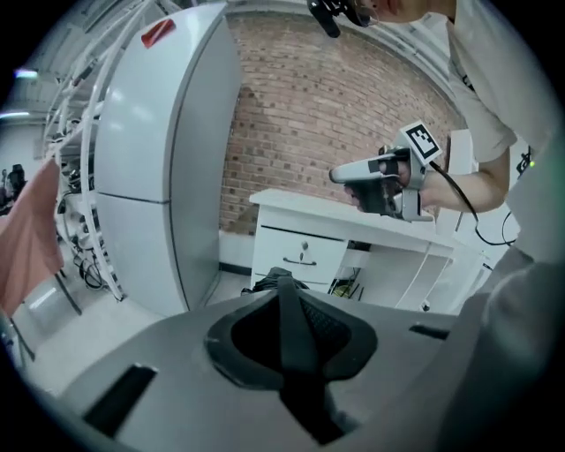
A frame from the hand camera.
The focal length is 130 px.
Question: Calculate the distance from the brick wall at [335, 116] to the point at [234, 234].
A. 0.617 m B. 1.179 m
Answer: B. 1.179 m

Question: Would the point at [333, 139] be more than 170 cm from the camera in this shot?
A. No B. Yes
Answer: A. No

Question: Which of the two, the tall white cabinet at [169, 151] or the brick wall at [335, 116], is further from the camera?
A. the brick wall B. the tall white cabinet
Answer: A. the brick wall

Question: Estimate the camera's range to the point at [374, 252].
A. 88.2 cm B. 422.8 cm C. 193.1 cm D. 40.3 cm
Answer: A. 88.2 cm

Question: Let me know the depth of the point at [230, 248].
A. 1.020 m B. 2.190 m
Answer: A. 1.020 m

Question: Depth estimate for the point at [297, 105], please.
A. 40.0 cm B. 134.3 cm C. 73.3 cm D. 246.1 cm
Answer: C. 73.3 cm

